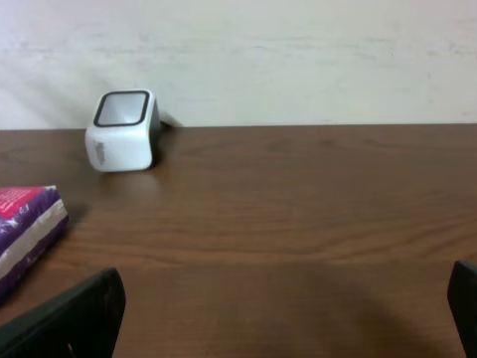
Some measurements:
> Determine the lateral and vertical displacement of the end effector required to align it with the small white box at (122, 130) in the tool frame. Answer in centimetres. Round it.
Left: 22 centimeters, then down: 5 centimeters.
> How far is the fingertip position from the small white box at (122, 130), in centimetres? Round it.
43 centimeters.
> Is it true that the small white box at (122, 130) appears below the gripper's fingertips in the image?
No.
